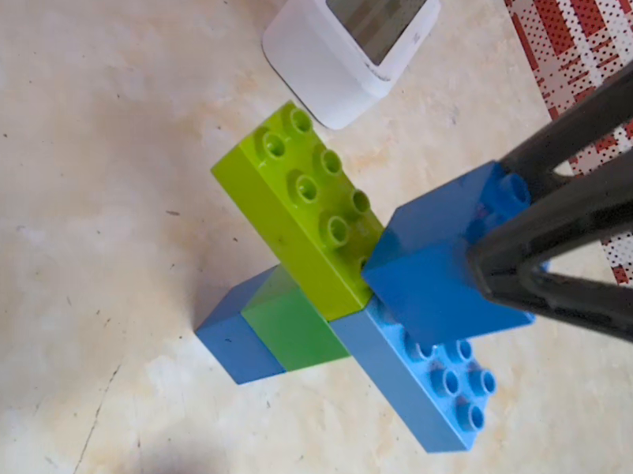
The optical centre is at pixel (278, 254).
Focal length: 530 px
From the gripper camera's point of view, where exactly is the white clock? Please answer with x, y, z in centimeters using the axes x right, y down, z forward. (3.3, -11.8, 30.0)
